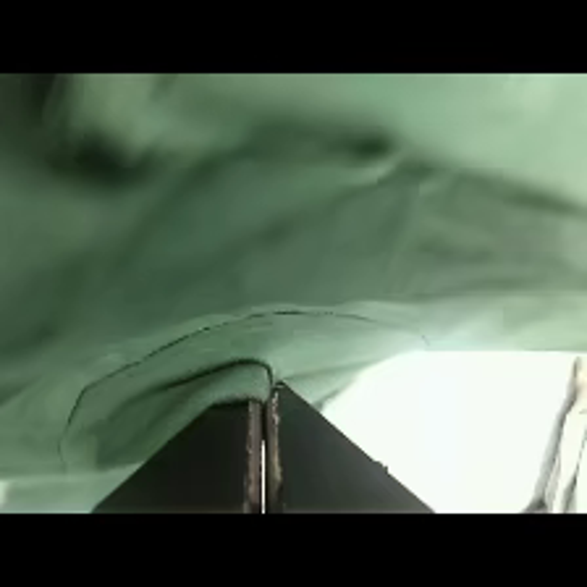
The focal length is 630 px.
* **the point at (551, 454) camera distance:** 69.3cm.
